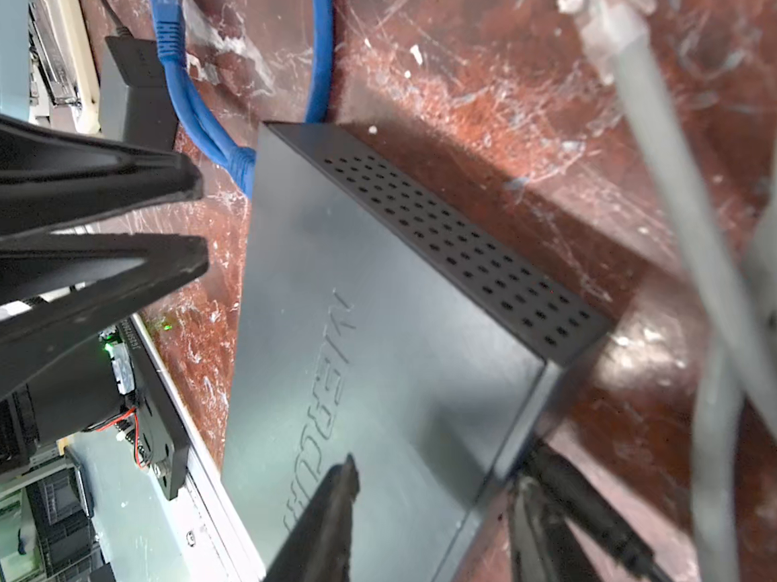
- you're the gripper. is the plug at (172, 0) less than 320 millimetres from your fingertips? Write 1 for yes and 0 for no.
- 1
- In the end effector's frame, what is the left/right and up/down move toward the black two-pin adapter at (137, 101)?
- 130 millimetres to the left, then 41 millimetres up
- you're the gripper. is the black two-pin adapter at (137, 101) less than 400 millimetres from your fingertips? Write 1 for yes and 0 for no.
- 1
